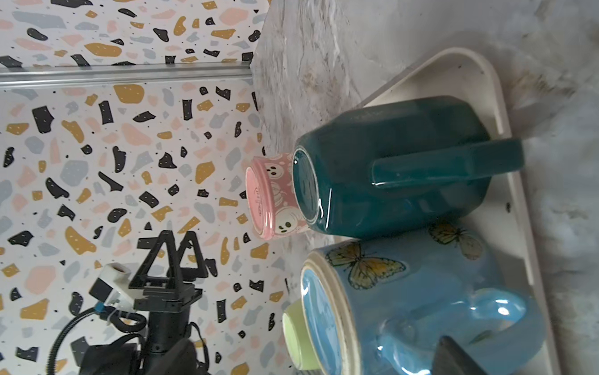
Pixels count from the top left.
### distance from the spot at (563, 165) to the spot at (297, 247) (centimetres)?
53.3cm

### How much distance lies between the spot at (546, 214) and the spot at (319, 102), point to point (centimetres)?
31.3cm

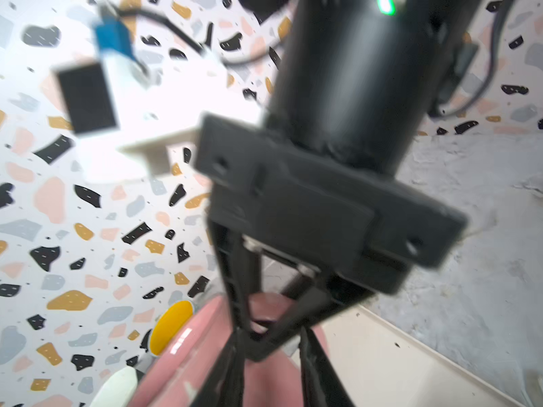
### distance from the spot at (201, 96) to the spot at (494, 46) (centimetres)?
64.3cm

### How much distance lies between the spot at (330, 37) and the spot at (526, 147), point to point (centimetres)?
56.6cm

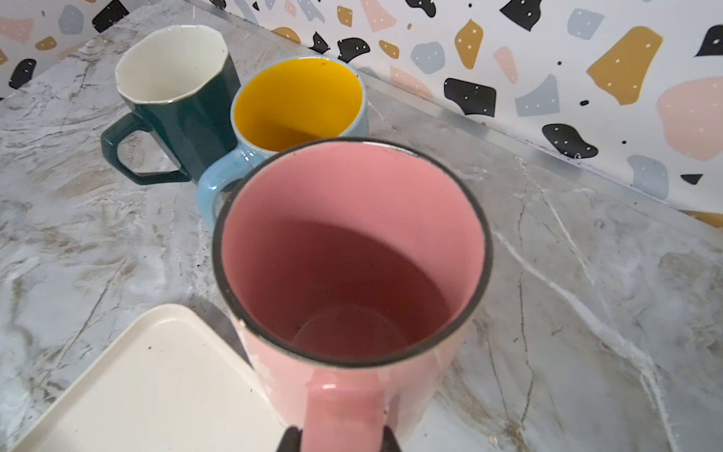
### distance from the spot at (132, 220) to the spot at (87, 70) (centimetres)?
25.8cm

### How much distance lies between the spot at (191, 357) and the spot at (172, 220), point to point (centimetres)?
12.7cm

